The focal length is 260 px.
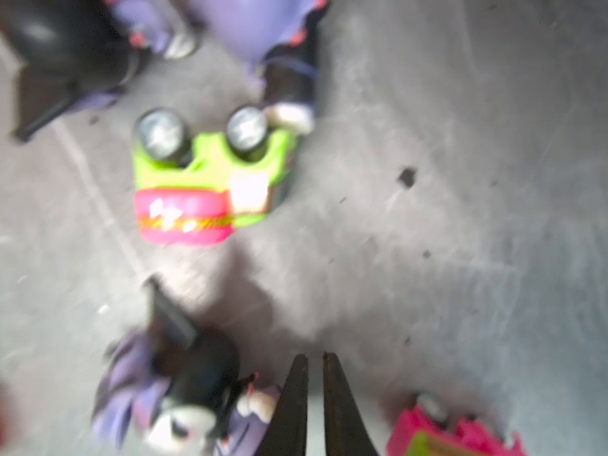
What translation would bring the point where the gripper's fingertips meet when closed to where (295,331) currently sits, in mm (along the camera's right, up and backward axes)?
(-6, 9, -8)

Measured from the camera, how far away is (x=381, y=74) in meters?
0.09

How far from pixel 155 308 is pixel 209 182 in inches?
2.31

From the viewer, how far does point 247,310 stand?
0.10 m

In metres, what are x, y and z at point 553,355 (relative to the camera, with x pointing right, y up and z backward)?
(0.097, -0.046, -0.096)

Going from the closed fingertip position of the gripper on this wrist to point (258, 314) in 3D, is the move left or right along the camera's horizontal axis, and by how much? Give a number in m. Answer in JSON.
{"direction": "left", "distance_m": 0.021}

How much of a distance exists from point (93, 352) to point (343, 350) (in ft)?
0.34

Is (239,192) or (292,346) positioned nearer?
(239,192)

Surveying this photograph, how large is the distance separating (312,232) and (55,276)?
10.7 cm

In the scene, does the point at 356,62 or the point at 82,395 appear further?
the point at 82,395

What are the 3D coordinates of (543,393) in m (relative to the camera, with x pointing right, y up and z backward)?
(0.095, -0.061, -0.098)

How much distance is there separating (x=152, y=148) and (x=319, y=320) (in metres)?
0.08

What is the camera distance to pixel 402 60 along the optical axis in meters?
0.09

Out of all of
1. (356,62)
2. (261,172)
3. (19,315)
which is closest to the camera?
(261,172)

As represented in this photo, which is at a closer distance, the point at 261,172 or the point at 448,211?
the point at 261,172

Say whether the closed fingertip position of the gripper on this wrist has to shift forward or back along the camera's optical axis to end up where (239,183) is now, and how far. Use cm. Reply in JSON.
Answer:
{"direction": "back", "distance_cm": 2.3}

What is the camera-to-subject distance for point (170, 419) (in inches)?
3.23

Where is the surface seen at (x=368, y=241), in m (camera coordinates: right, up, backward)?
(0.025, -0.005, -0.098)

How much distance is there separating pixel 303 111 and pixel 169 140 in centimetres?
3.7

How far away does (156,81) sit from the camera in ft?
0.32

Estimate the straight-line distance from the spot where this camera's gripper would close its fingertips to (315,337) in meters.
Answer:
0.01

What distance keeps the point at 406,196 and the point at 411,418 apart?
74 millimetres

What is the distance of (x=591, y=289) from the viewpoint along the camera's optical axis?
0.09 meters

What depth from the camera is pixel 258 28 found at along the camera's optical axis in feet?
0.22

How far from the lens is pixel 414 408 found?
95 millimetres

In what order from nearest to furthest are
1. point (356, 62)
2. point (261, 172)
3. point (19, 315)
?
point (261, 172) → point (356, 62) → point (19, 315)

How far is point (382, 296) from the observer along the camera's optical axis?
100 millimetres
